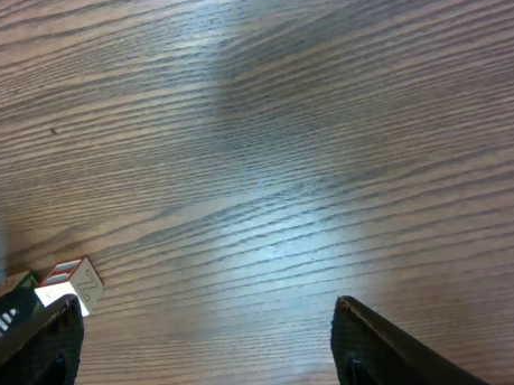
Could you estimate how far the white block at x=72, y=278 is from the fingertips of the gripper? No need to be exact.
7 inches.
